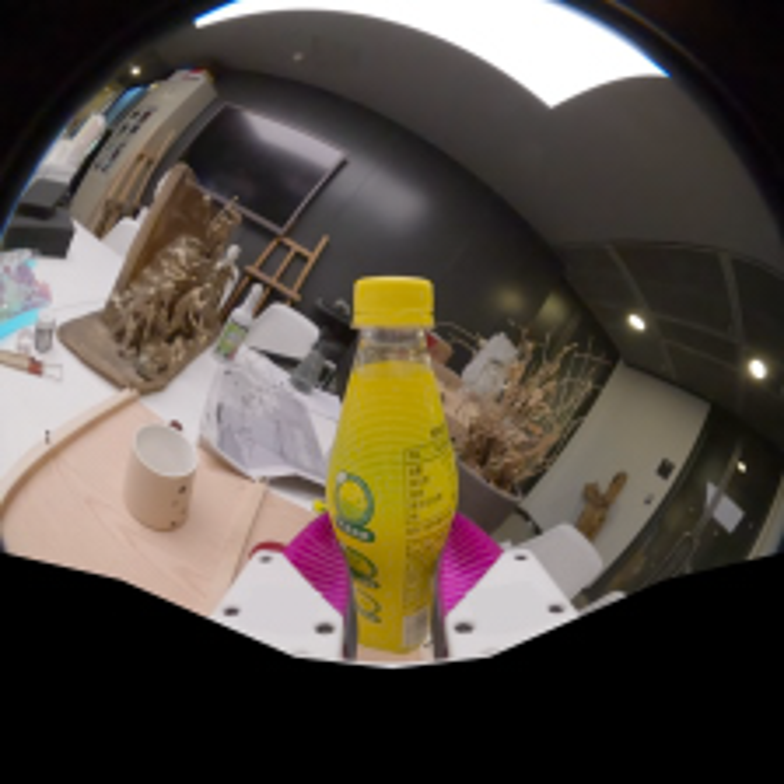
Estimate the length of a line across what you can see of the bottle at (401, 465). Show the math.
Real span ≈ 4.5 cm
Endpoints: (330, 465), (453, 465)
Span in the image = 453 - 330 = 123 px
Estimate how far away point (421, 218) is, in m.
2.316
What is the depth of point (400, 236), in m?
2.330
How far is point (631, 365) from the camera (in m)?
3.345
